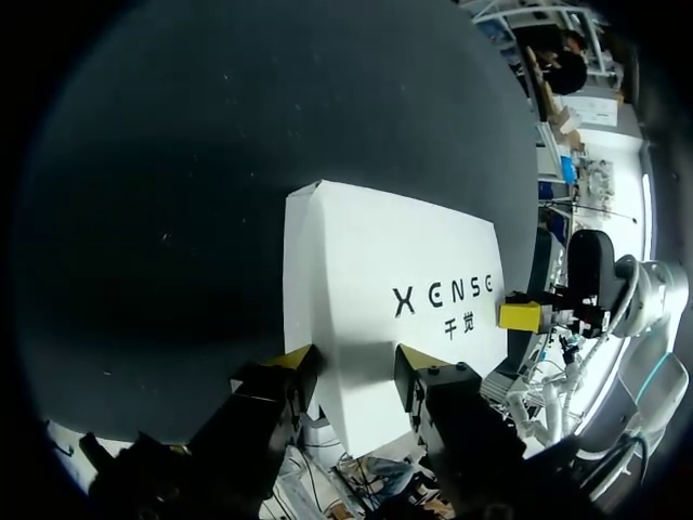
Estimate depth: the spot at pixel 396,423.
11.3 cm
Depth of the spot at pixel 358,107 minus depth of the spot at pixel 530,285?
-70.8 cm
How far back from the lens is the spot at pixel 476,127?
23.6 cm
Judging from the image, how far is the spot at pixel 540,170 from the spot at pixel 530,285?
283.4 cm
